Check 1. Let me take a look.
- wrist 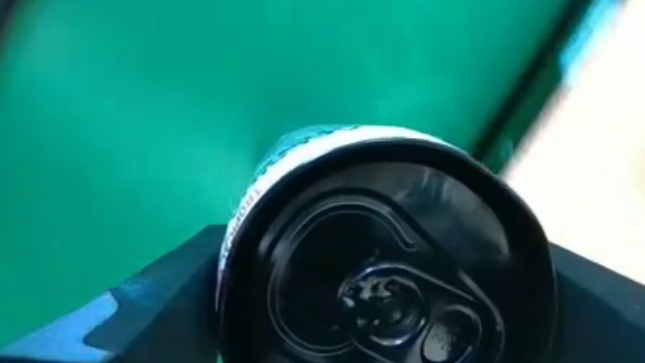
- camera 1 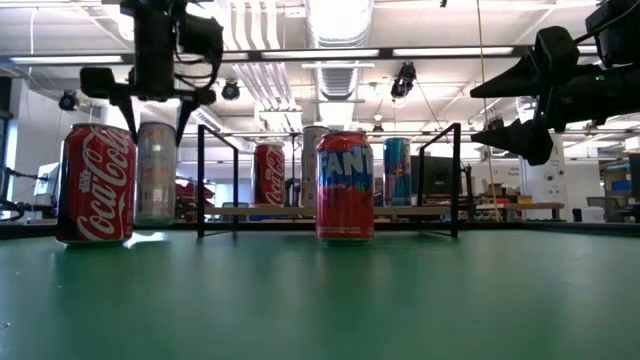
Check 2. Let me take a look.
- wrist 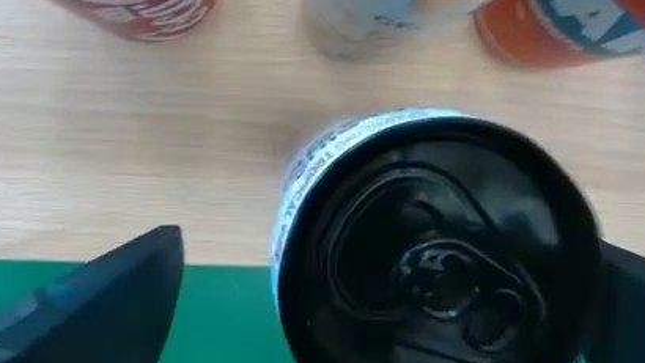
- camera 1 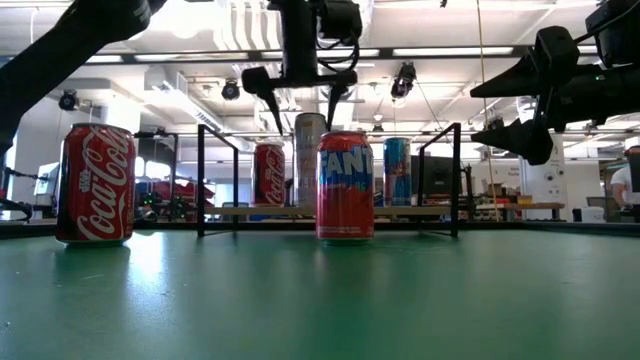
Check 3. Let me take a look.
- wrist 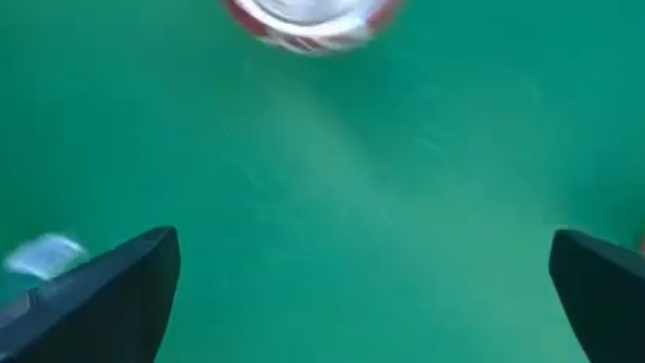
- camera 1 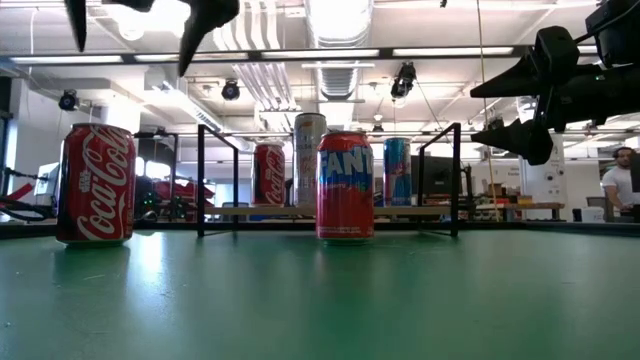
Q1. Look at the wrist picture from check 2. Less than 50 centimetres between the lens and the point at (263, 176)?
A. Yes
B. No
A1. A

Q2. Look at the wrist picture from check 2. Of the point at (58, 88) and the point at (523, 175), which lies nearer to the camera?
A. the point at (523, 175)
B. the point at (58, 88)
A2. A

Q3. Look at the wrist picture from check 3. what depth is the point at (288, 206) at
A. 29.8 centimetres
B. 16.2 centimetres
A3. A

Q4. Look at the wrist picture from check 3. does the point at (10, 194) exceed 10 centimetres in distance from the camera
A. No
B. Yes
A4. B

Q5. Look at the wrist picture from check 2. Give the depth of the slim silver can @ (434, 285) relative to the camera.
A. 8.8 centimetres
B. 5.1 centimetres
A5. A

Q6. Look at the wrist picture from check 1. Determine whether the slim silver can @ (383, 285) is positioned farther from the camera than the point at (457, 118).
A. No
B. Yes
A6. A

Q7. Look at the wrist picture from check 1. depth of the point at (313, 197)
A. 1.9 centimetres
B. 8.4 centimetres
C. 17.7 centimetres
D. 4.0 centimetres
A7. B

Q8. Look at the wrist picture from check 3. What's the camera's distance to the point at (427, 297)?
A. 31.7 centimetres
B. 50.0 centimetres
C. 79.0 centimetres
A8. A

